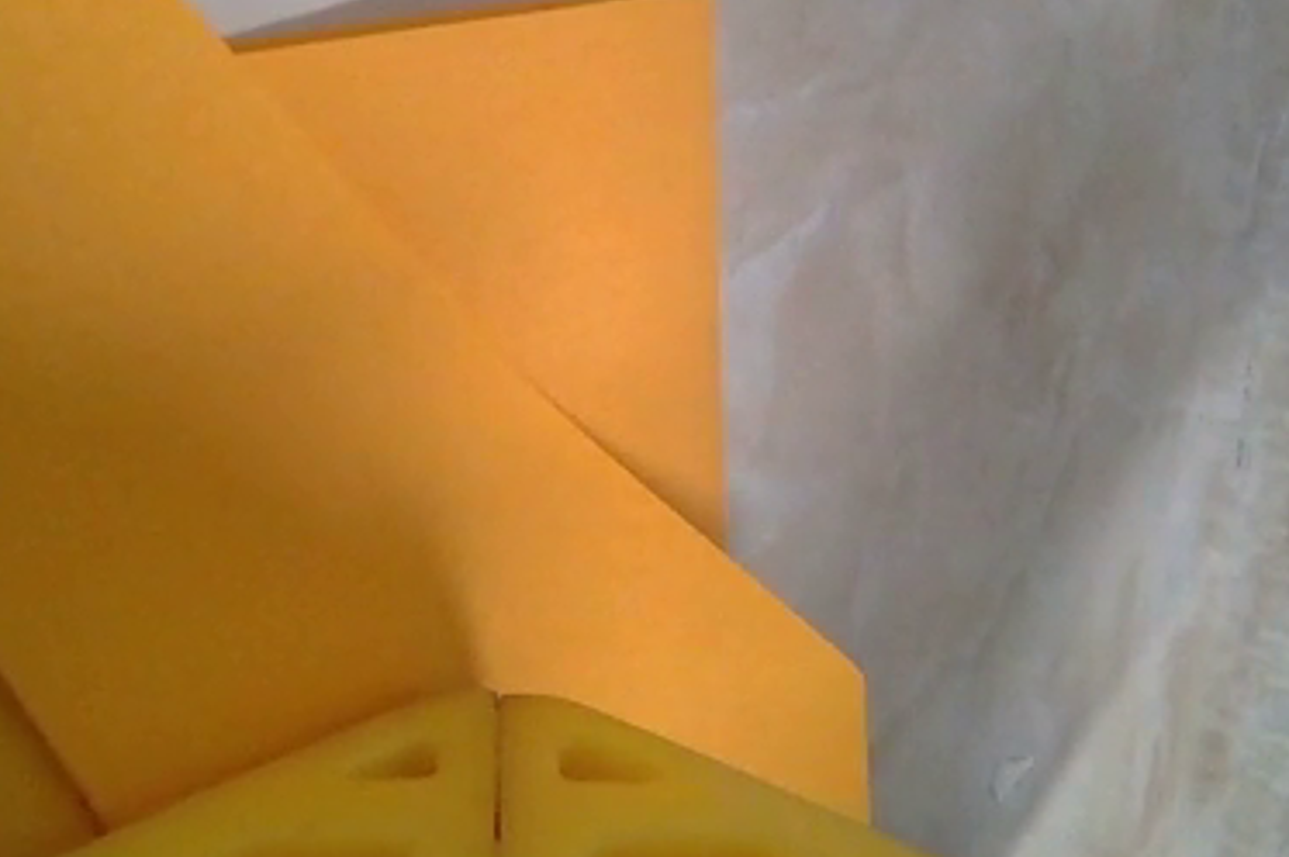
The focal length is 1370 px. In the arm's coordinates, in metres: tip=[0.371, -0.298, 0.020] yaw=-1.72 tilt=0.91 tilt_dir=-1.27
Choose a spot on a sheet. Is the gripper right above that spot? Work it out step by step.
Sheet: at (95, 437)
Where the gripper would land: (441, 744)
Offset right in the image ≈ -0.029 m
Offset up in the image ≈ 0.027 m
Image right, in the arm's axes = (cos(yaw), sin(yaw)) = (cos(-1.72), sin(-1.72)) = (-0.149, -0.989)
Image up, in the arm's axes = (-sin(yaw), cos(yaw)) = (0.989, -0.149)
Move = offset right × image right + offset up × image up = -0.029 × (-0.149, -0.989) + 0.027 × (0.989, -0.149) = (0.031, 0.025) m
Target = tip + move = (0.371, -0.298) + (0.031, 0.025) = (0.402, -0.273) m
Distance to move = √(0.031² + 0.025²) = 0.040 m
Lined up (within 0.02 m)? 0.040 ≥ 0.02, so no
